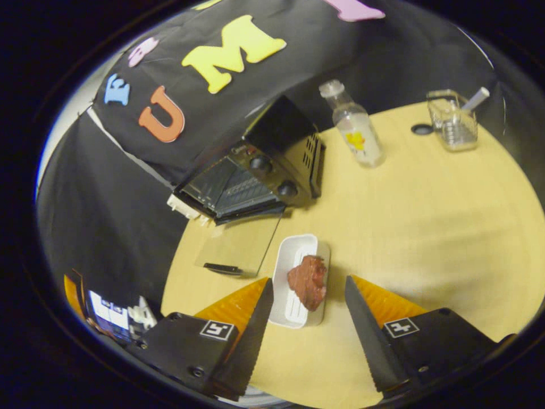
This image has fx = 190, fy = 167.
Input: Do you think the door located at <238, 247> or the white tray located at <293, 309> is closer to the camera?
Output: white tray
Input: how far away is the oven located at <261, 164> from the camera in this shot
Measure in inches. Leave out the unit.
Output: 11.0
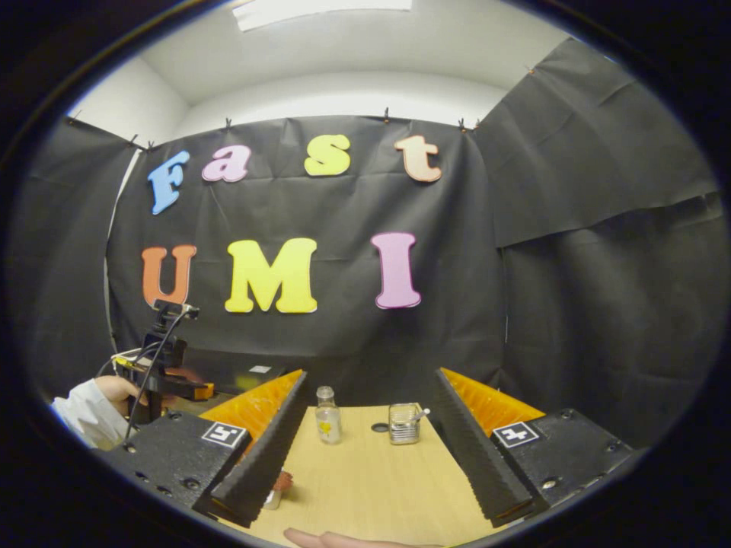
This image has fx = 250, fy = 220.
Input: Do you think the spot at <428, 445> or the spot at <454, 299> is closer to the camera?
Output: spot at <428, 445>
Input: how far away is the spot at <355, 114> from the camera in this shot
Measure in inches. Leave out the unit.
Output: 40.9
